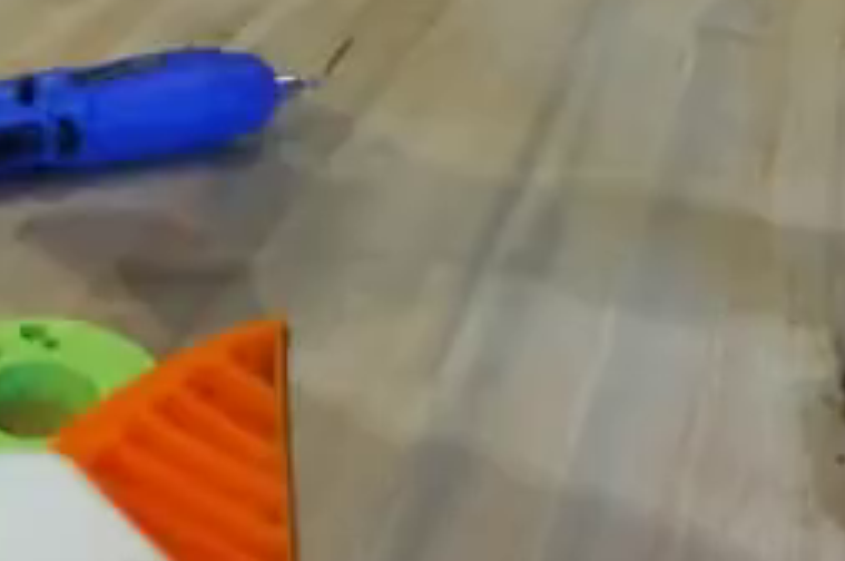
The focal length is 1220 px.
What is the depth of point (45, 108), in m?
0.508
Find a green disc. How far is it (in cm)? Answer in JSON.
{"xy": [21, 372], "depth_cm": 40.6}
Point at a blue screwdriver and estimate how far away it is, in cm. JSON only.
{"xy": [161, 105], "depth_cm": 52.5}
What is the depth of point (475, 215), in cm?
54.4
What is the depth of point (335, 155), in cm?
57.3
